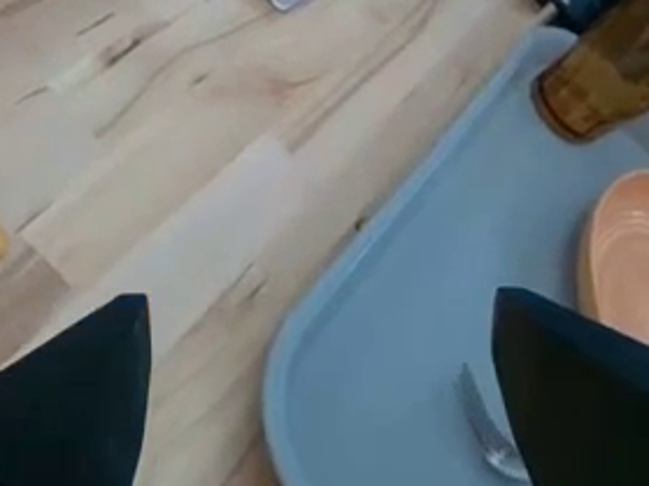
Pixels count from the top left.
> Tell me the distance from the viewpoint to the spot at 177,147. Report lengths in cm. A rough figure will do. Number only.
38
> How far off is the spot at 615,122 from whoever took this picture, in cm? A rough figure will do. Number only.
56
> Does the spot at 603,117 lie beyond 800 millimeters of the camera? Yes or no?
no
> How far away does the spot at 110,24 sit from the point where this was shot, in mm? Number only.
389
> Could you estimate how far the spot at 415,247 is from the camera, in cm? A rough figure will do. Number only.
44
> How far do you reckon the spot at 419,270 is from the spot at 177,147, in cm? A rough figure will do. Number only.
15
